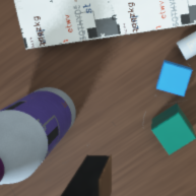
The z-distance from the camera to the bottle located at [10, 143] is 0.222m.
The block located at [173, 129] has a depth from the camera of 0.271m.
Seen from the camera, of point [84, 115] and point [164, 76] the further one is point [84, 115].
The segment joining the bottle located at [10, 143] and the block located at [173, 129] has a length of 0.143m.
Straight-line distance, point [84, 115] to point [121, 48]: 0.086m.
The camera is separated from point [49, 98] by 0.288m.
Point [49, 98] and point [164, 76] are 0.115m apart.
